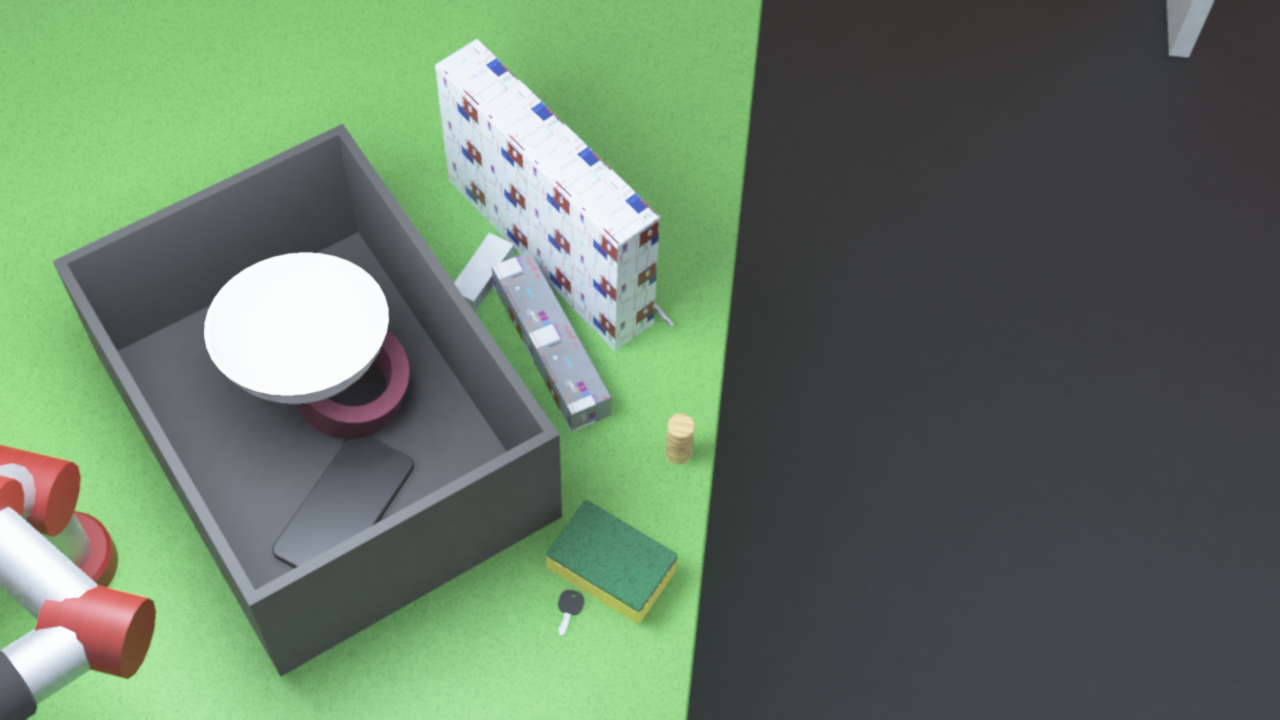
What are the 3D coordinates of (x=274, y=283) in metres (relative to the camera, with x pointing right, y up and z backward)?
(-0.347, 0.073, -1.695)

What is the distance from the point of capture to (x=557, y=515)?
1.70 meters

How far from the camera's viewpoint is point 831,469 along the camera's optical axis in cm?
243.8

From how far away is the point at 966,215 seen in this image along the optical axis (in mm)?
2655

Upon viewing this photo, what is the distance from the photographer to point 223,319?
1.66m

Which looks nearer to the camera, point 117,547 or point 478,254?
point 117,547

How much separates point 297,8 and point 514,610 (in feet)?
2.53

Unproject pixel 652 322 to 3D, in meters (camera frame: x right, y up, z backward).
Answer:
(0.013, 0.038, -1.813)

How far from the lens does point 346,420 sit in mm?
1683

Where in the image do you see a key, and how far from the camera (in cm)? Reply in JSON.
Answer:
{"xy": [569, 606], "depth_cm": 165.8}

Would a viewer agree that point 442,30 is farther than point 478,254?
Yes

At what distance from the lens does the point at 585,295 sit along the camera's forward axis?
1773 mm

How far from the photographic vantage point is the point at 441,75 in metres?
1.74

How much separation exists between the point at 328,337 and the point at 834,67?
1.32 meters

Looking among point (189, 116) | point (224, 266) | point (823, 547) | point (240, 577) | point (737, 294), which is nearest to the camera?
point (240, 577)

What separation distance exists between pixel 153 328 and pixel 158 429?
10.28 inches

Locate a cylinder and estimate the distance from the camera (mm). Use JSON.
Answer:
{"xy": [680, 439], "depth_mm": 1690}

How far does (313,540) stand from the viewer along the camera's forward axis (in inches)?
65.98

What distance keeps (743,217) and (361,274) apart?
106.2cm
